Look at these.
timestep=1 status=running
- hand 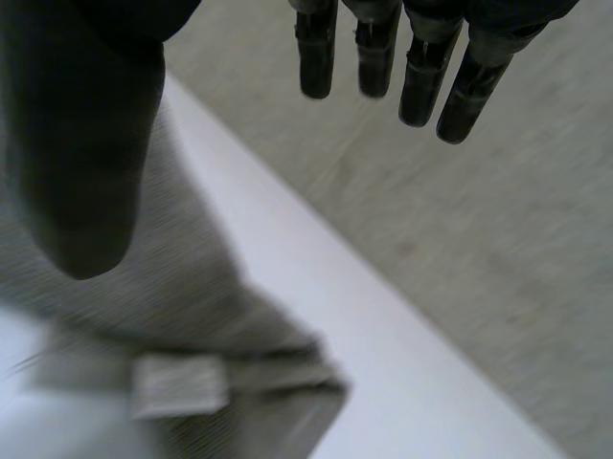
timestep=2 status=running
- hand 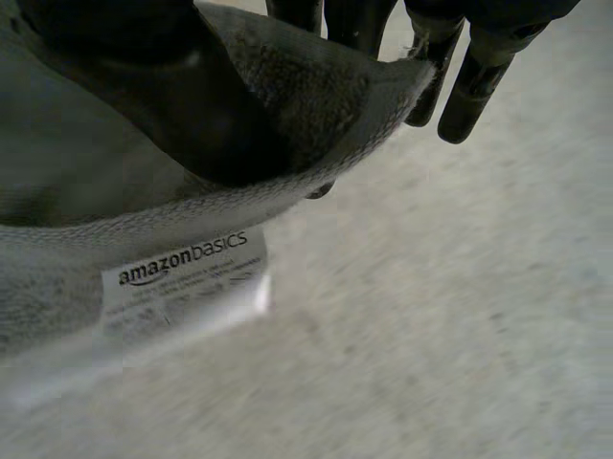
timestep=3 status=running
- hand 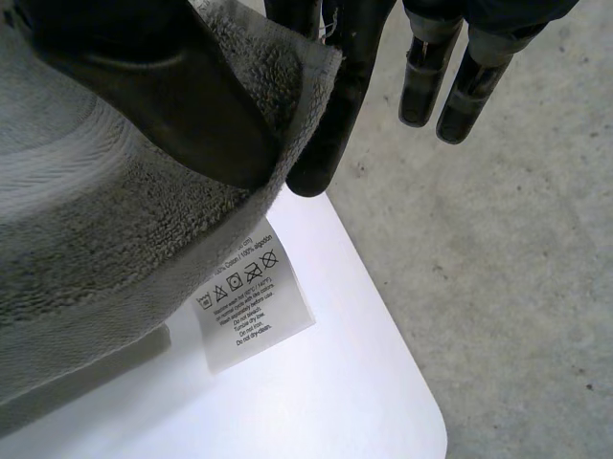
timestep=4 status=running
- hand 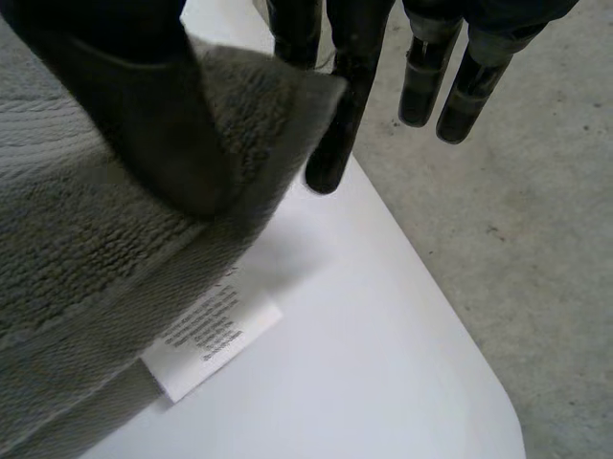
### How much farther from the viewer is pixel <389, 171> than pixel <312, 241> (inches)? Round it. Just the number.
10

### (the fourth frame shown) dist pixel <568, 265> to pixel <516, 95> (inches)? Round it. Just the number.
9

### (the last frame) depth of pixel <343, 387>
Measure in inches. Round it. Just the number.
9

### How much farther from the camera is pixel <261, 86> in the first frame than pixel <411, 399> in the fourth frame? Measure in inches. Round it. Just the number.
19

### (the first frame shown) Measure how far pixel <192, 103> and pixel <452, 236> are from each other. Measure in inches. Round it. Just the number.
23

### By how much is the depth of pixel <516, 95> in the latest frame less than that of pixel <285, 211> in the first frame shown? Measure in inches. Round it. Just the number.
7

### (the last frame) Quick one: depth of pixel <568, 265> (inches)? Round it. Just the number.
19

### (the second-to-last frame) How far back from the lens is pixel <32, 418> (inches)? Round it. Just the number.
7

